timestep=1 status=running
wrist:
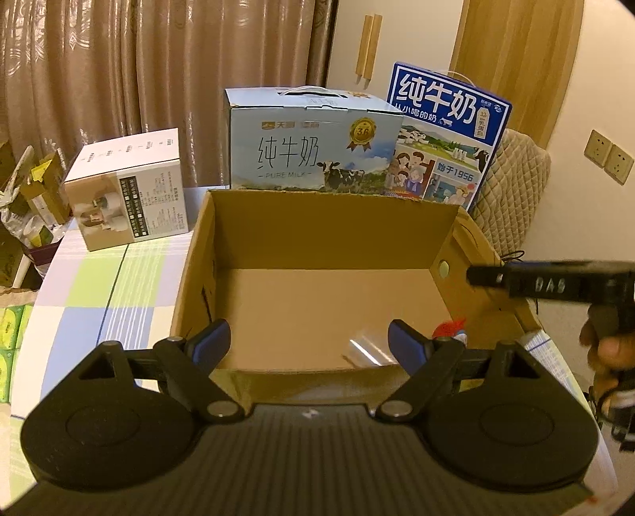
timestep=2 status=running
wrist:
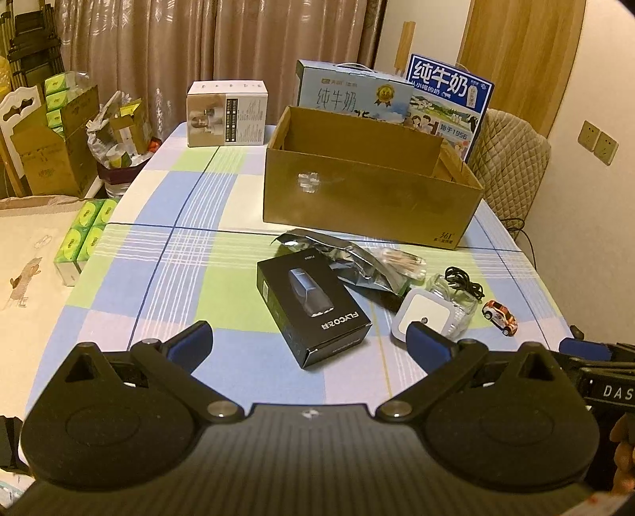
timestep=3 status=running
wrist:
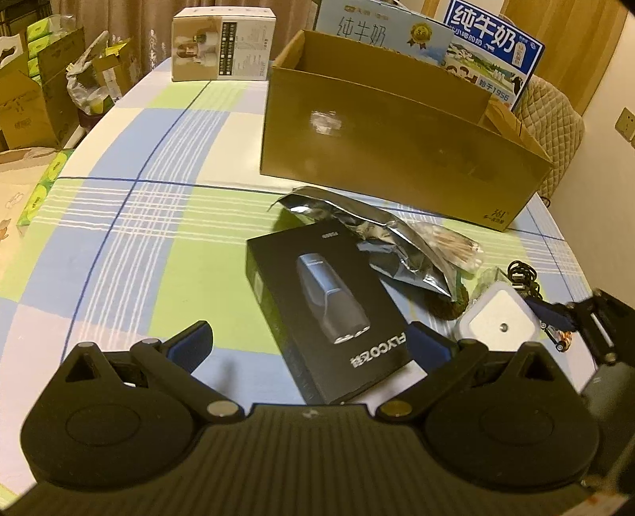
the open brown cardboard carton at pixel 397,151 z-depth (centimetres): 27.5
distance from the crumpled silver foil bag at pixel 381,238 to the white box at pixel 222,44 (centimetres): 44.0
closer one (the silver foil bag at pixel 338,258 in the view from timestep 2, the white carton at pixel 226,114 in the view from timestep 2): silver foil bag
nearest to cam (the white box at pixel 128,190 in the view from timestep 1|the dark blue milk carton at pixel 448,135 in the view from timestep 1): white box
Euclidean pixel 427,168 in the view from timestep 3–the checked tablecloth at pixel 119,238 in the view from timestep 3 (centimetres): 31.4
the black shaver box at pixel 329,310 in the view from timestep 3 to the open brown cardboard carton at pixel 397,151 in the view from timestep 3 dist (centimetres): 18.1
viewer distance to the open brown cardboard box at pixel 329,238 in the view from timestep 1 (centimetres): 38.1
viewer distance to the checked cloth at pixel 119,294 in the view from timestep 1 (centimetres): 33.9
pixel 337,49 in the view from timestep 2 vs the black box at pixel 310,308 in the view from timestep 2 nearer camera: black box at pixel 310,308 in the view from timestep 2
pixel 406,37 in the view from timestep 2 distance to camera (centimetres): 86.7
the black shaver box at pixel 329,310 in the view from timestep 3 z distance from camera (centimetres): 18.4
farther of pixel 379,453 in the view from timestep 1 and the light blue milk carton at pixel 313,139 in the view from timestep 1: light blue milk carton at pixel 313,139 in the view from timestep 1
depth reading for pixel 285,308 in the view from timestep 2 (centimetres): 29.8
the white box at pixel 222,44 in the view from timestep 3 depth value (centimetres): 40.5
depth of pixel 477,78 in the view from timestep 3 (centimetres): 48.8
